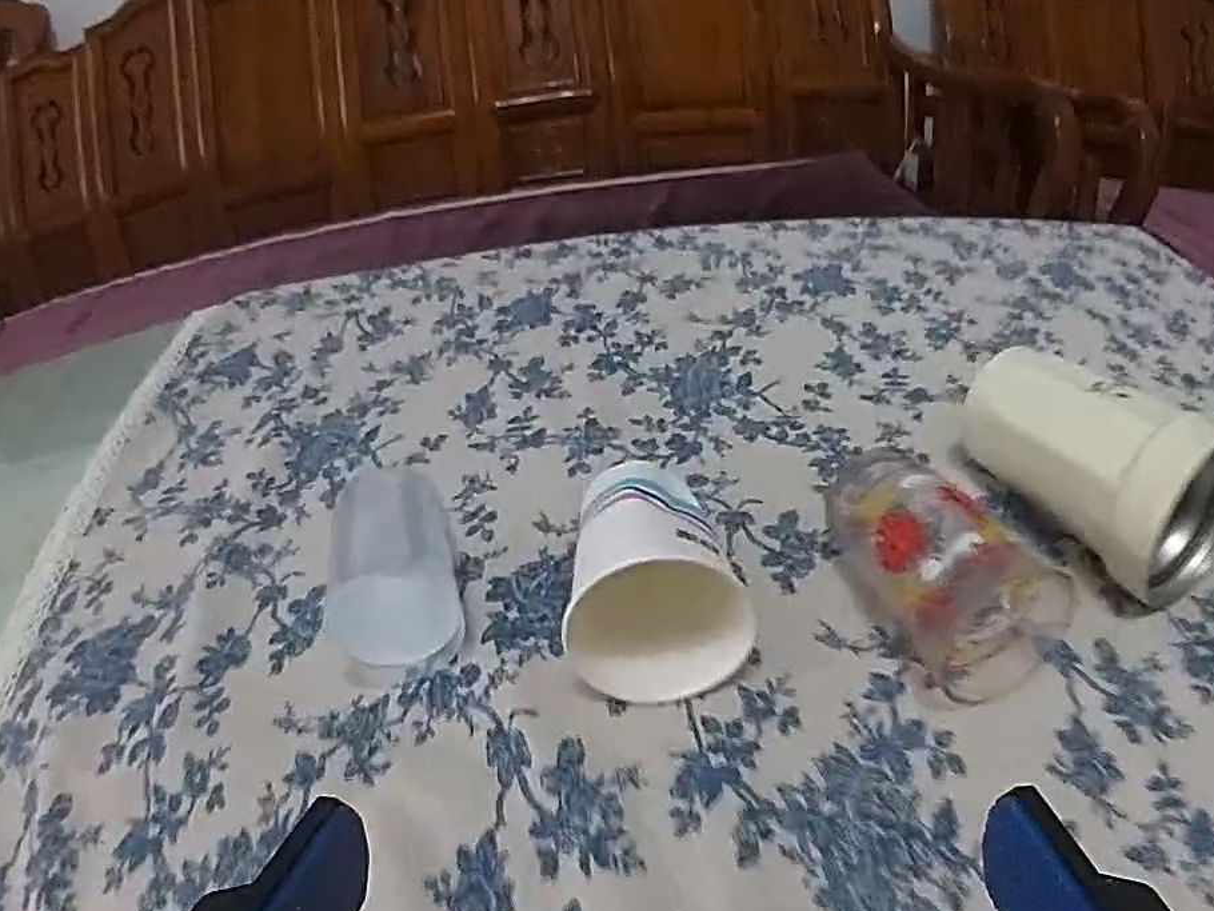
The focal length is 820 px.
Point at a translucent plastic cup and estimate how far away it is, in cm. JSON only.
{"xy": [394, 604], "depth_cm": 32.2}
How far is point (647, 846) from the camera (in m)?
0.28
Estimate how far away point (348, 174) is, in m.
1.17
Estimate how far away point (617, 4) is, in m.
1.10
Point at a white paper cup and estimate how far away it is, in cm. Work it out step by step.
Position in the image: (661, 616)
Edge pixels: (647, 704), (683, 483)
Size in the image = sqrt((683 - 647)**2 + (704 - 483)**2) = 224 px
Real size ~ 9.1 cm
Distance from the camera = focal length * real size / size in the image = 820 * 9.1 / 224 = 33.3 cm
